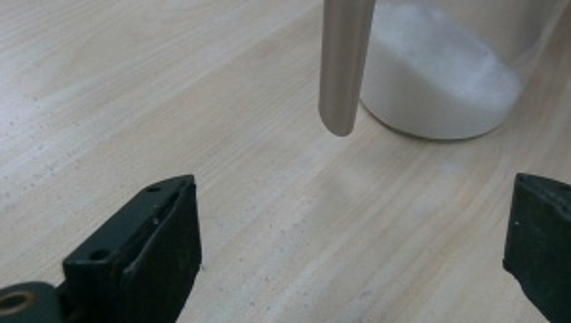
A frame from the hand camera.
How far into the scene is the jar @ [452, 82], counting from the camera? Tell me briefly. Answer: Around 15.7 cm.
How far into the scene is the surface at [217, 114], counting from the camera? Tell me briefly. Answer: Around 20.2 cm.
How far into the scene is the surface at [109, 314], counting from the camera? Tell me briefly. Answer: Around 6.7 cm.
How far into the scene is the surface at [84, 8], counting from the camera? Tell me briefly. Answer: Around 26.5 cm.
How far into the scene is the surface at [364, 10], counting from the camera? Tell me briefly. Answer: Around 11.9 cm.
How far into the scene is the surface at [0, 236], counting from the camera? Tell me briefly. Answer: Around 16.7 cm.
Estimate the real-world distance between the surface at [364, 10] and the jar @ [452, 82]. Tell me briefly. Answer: I get 5.9 cm.
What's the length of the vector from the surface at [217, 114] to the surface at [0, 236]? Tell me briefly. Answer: That's roughly 9.9 cm.
